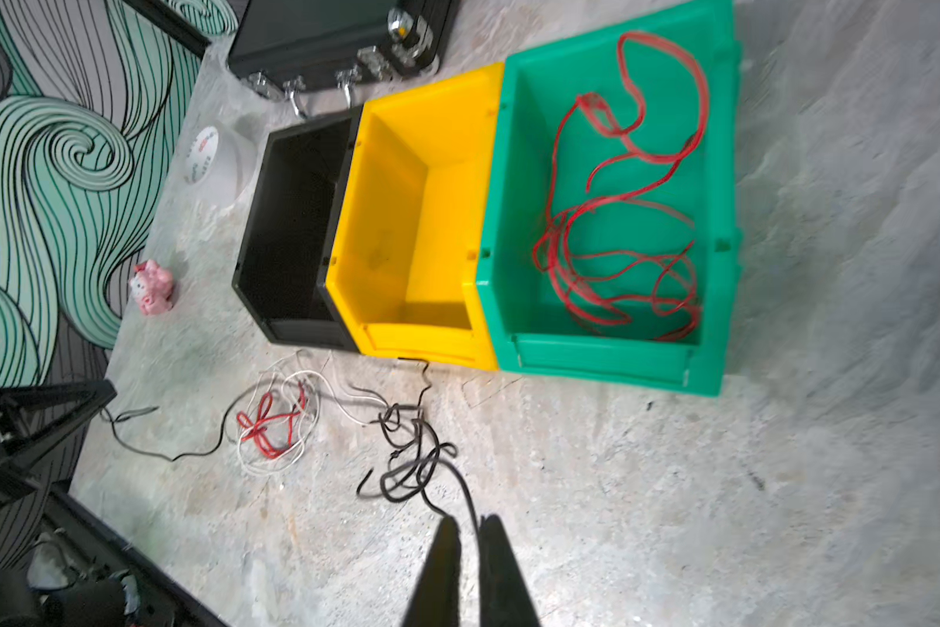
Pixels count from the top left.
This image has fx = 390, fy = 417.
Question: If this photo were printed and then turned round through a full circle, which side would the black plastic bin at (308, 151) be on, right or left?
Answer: left

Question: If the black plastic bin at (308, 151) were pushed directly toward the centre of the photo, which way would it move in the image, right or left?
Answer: right

